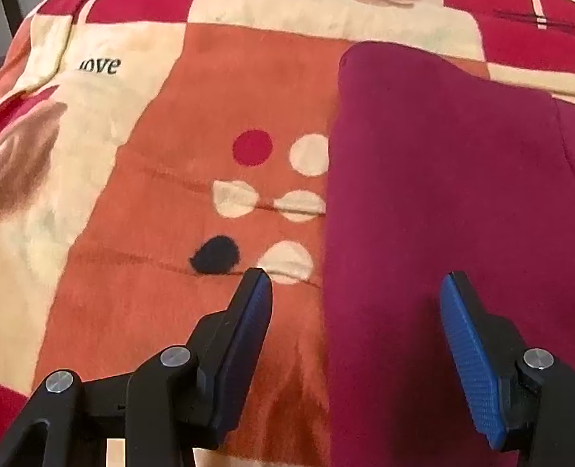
**What distance is there between the dark red garment @ 465,228 and point 436,85? Roughly is fine.**
They're about 10 cm apart.

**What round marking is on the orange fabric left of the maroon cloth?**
Colored dots

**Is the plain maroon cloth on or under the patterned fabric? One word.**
On

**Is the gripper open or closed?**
It is open

